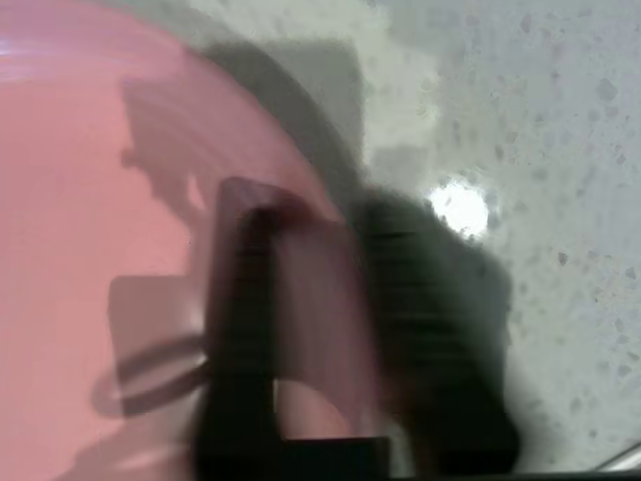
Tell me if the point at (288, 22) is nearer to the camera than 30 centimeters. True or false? True.
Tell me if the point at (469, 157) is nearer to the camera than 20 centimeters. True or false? True.
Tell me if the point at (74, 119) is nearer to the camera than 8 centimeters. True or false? False.
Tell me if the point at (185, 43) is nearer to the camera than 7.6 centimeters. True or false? False.
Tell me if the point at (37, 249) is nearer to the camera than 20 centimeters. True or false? True.
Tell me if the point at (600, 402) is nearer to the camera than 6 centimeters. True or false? False.
